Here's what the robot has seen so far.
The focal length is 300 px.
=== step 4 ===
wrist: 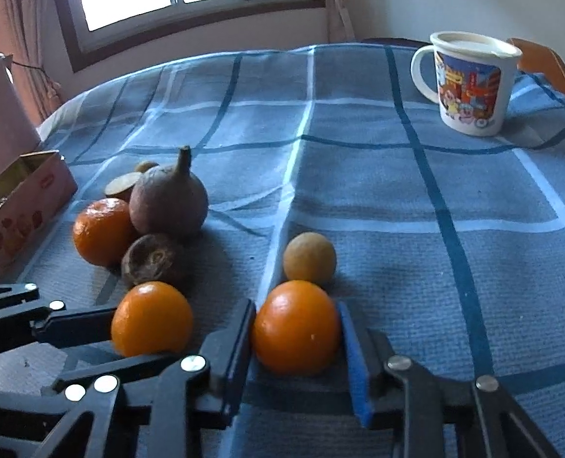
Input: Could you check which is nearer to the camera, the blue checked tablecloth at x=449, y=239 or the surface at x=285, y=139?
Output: blue checked tablecloth at x=449, y=239
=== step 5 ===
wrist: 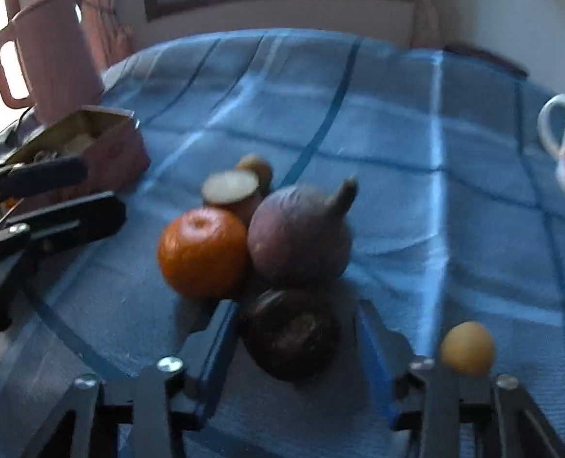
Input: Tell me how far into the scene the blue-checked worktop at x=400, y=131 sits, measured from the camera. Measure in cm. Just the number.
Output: 25.0
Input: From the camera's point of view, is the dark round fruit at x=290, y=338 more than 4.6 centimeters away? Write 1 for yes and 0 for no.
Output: 1
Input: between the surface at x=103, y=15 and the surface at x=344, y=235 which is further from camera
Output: surface at x=103, y=15
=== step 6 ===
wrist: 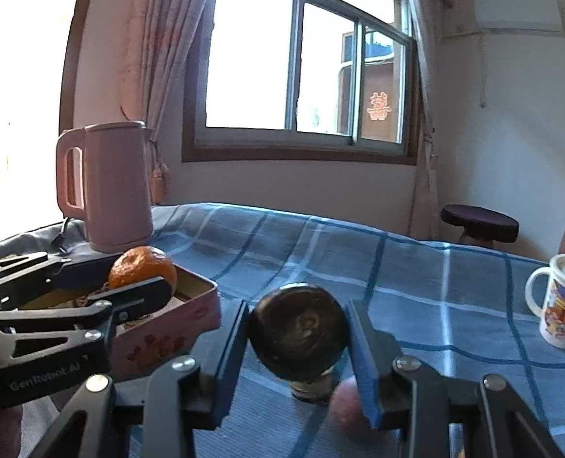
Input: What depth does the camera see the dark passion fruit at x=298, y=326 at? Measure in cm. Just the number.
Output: 10.7
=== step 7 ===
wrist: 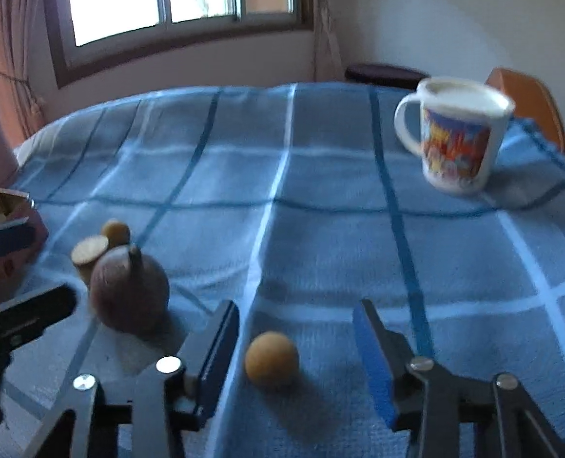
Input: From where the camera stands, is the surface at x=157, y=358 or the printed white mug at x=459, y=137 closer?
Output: surface at x=157, y=358
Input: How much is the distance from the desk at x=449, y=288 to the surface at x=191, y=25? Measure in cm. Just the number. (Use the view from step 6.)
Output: 125.2
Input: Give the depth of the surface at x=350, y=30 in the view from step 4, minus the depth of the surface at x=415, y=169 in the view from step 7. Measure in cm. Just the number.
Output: 167.1
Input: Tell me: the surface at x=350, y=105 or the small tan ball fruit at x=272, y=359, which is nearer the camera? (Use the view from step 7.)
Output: small tan ball fruit at x=272, y=359
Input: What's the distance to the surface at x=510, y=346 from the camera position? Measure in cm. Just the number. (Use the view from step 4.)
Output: 10.2
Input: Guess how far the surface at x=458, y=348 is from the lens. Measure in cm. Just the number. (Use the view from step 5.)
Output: 10.2
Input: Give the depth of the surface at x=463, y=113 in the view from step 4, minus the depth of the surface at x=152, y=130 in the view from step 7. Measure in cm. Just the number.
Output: -12.6
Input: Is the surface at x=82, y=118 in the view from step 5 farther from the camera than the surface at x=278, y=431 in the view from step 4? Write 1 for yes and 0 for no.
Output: 1
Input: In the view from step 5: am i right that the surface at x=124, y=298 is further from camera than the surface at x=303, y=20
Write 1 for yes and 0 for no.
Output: 0
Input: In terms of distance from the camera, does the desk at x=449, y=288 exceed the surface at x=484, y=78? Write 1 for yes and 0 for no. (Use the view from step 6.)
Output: 0
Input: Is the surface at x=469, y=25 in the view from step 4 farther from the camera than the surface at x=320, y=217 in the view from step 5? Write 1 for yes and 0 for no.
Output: 1
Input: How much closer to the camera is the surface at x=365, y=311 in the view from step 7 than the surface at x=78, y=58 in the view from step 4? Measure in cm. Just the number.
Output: 77.3
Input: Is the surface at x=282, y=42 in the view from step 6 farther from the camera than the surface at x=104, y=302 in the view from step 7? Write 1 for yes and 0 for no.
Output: 1
